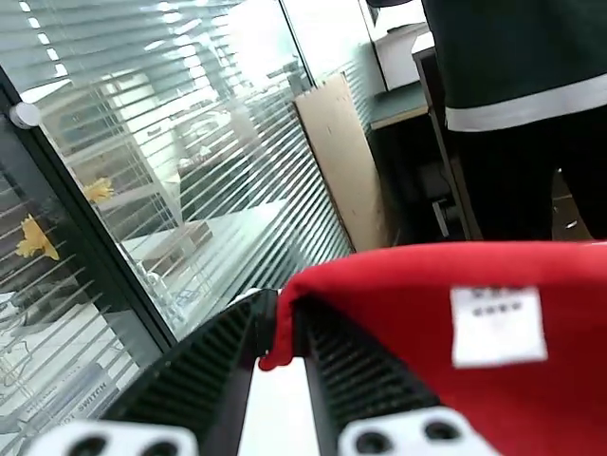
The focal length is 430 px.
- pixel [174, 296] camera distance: 781 millimeters
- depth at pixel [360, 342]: 104 millimeters
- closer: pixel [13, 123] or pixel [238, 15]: pixel [13, 123]
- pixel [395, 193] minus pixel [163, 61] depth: 1033 millimeters
